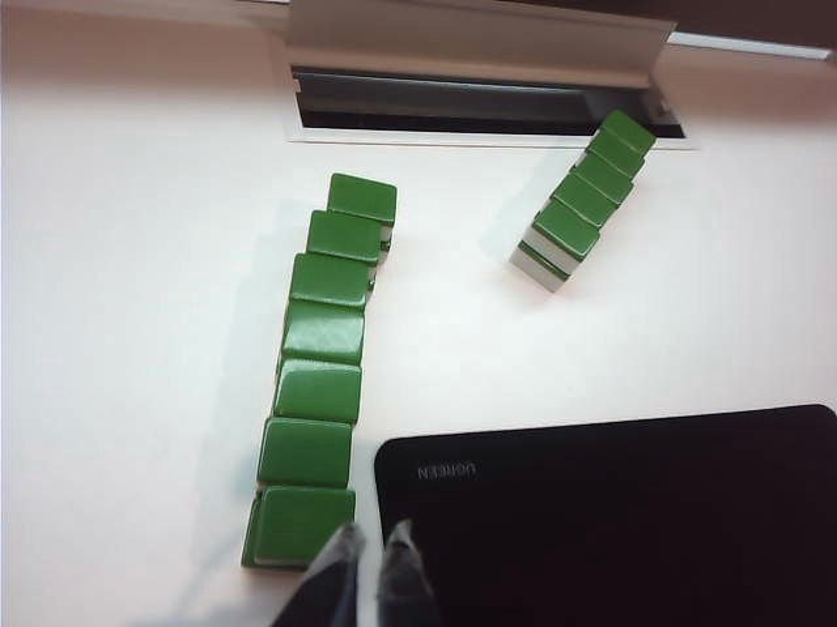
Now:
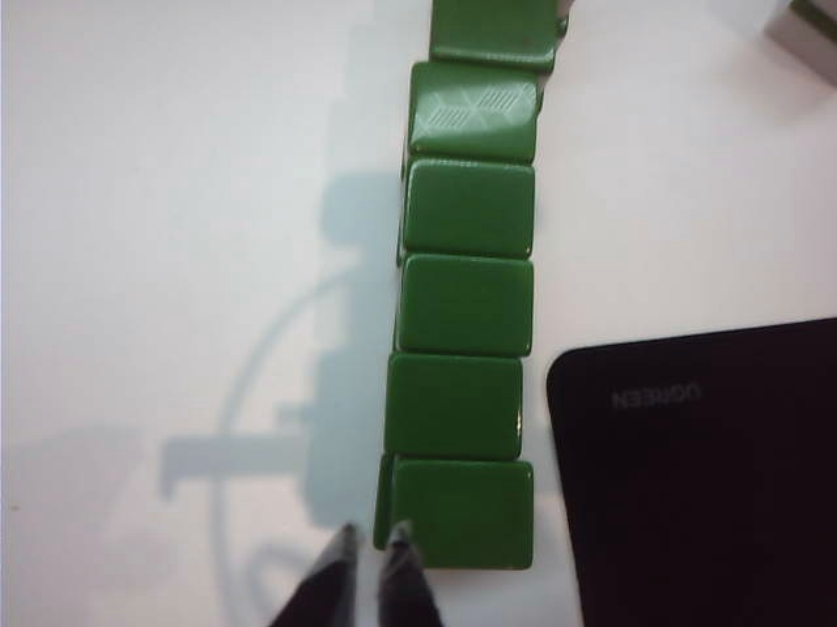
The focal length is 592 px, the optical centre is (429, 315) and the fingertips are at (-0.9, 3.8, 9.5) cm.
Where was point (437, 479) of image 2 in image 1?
[292, 499]
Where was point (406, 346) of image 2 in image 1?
[278, 414]
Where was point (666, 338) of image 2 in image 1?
[455, 434]
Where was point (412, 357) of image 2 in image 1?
[282, 421]
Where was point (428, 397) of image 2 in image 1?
[290, 446]
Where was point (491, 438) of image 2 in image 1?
[330, 472]
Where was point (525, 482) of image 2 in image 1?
[350, 502]
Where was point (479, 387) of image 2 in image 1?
[324, 441]
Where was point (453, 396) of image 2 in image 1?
[306, 446]
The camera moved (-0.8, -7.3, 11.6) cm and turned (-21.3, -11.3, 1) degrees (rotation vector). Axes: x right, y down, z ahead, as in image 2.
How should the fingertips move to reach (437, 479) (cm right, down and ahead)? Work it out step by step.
Same point in image 1: (292, 499)
Lens distortion: small
Without the rotation = (292, 499) rotated by (21.3, 11.3, -1) degrees = (417, 272)
Disparity in y = 272 − 479 = -207 px
Pixels from centre = 272 − 315 = -43 px
Depth = (focal length × move down − pixels from centre × move ahead) ÷ disparity = (592 × (-7.3) − (-43) × 11.6) ÷ (-207) = (-4321.6 − (-498.8)) ÷ (-207) = -3822.8 ÷ (-207) = 18.5 cm
Right of the camera = (x − centre x) × depth ÷ focal length = (437 − 429) × 18.5 ÷ 592 = 0.2 cm
Down from the camera = (y − centre y) × depth ÷ focal length = (479 − 315) × 18.5 ÷ 592 = 5.1 cm
Offset = (right, down, depth) − fingertips = (0.2, 5.1, 18.5) − (-0.9, 3.8, 9.5) = (1.1, 1.3, 9.0) cm
Would the fingertips close on that exact spot? no
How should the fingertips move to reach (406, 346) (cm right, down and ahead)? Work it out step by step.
Same point in image 1: (278, 414)
Lens distortion: small
Without the rotation = (278, 414) rotated by (21.3, 11.3, -1) degrees = (398, 192)
Disparity in y = 192 − 346 = -154 px
Pixels from centre = 192 − 315 = -123 px
Depth = (focal length × move down − pixels from centre × move ahead) ÷ disparity = (592 × (-7.3) − (-123) × 11.6) ÷ (-154) = (-4321.6 − (-1426.8)) ÷ (-154) = -2894.8 ÷ (-154) = 18.8 cm
Right of the camera = (x − centre x) × depth ÷ focal length = (406 − 429) × 18.8 ÷ 592 = -0.7 cm
Down from the camera = (y − centre y) × depth ÷ focal length = (346 − 315) × 18.8 ÷ 592 = 1.0 cm
Offset = (right, down, depth) − fingertips = (-0.7, 1.0, 18.8) − (-0.9, 3.8, 9.5) = (0.2, -2.8, 9.3) cm
Would the fingertips close on that exact spot? no
